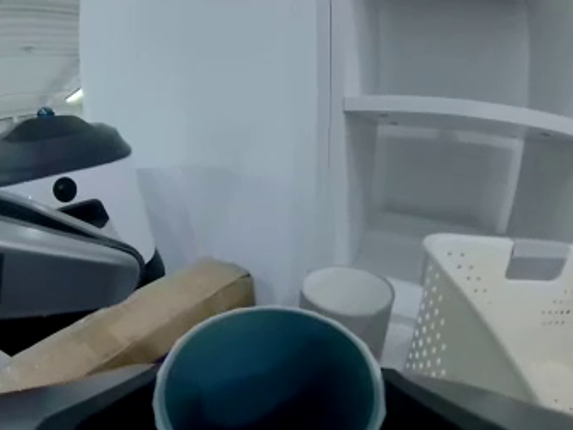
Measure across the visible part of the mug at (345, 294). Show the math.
Real size ≈ 8.1 cm
Edge pixels: (313, 272), (388, 324)
Apparent size = sqrt((388 - 313)^2 + (324 - 272)^2) = 91 px
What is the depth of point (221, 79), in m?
0.586
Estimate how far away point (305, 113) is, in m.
0.515
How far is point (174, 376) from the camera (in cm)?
6.9
